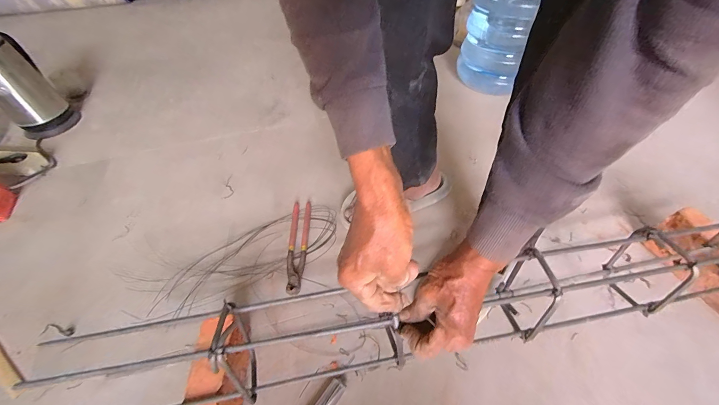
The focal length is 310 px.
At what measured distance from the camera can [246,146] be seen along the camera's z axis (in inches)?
34.87

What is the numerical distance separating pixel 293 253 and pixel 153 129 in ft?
2.17

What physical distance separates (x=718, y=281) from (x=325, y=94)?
2.311 feet

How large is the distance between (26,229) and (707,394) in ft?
4.51

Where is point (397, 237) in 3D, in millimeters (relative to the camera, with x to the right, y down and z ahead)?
(33, 30, 267)

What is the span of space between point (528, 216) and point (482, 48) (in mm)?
908

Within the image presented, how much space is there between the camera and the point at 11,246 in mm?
695

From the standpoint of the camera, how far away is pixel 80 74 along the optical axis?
1076 mm

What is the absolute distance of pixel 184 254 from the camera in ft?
2.11

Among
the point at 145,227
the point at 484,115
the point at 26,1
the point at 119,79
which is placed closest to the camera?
the point at 145,227

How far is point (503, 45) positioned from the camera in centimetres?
93.4

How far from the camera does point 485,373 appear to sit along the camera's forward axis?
1.681ft

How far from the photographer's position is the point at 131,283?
0.60 m

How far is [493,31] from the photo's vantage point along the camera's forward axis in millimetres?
935

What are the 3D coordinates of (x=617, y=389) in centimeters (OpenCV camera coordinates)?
(41.1, 29.8, 49.8)

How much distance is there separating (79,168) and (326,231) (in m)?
0.72

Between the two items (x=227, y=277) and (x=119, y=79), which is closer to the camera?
(x=227, y=277)

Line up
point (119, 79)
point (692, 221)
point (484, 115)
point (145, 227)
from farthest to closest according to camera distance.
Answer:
point (119, 79) → point (484, 115) → point (145, 227) → point (692, 221)

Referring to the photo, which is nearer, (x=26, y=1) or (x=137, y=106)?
(x=137, y=106)

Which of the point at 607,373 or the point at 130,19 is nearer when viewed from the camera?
the point at 607,373

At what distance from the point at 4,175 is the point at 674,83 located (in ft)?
3.87

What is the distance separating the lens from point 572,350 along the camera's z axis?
531 mm

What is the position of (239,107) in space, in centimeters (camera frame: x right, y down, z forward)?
(-38.9, -30.9, 101.4)
